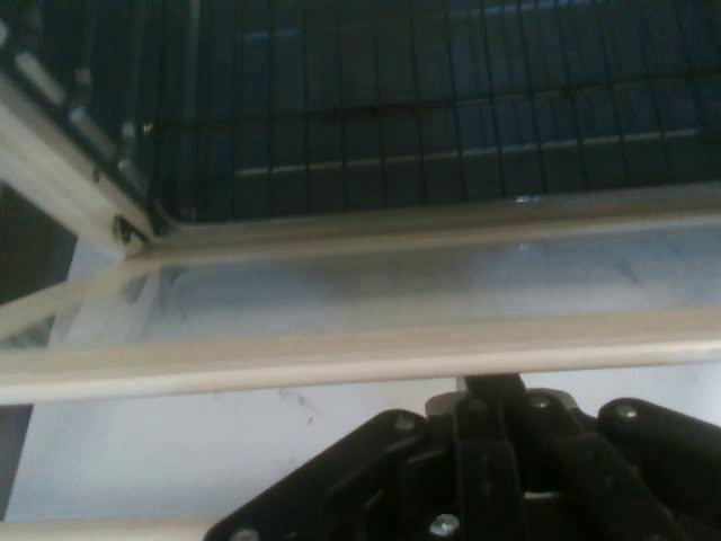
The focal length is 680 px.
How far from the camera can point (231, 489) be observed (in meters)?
0.399

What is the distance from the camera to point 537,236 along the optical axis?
430 mm

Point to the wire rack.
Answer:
(451,125)

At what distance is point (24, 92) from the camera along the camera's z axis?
0.291 m

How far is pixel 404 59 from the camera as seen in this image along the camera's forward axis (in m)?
0.476

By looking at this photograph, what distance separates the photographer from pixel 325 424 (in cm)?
40.6

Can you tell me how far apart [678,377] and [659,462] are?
0.974 feet

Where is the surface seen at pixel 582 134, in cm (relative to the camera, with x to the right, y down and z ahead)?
(14.4, -8.8, 44.5)

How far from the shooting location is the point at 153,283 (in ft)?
1.413

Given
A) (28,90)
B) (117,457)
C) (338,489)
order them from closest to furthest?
1. (338,489)
2. (28,90)
3. (117,457)

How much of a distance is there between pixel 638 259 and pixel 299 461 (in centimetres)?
23.9

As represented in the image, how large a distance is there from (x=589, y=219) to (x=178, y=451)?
0.288 m

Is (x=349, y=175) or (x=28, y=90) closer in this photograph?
(x=28, y=90)

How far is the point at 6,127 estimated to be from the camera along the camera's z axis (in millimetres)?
288

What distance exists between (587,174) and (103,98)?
29.0 centimetres

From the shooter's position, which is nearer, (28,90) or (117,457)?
(28,90)

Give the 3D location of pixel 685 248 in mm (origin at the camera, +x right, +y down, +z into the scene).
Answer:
(199, -13, 422)

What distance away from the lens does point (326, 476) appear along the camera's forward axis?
11.5 centimetres
